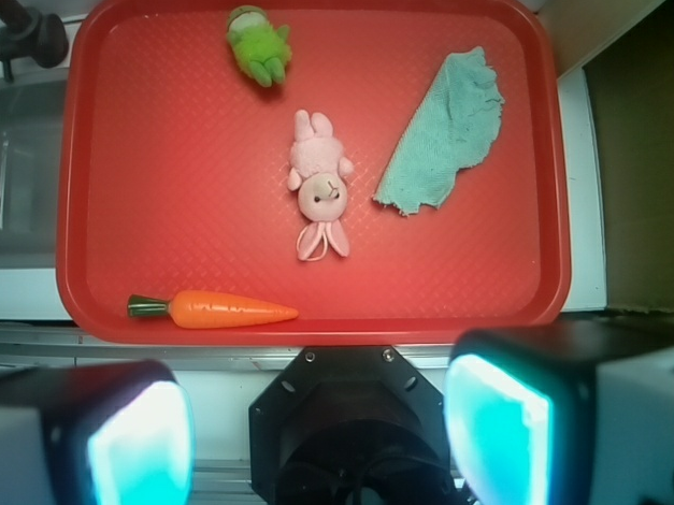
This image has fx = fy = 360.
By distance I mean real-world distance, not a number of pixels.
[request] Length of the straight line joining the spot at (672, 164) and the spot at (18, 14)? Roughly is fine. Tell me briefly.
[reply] Just about 0.51 metres.
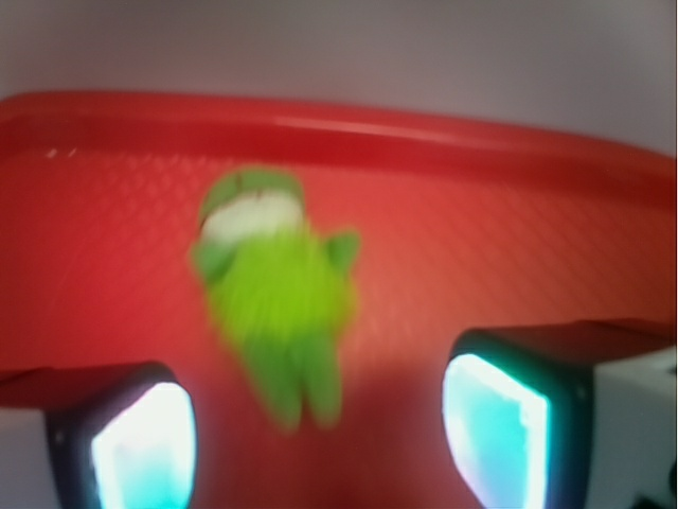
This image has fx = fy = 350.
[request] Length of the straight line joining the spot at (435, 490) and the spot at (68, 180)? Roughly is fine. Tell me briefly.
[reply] Just about 0.18 metres.
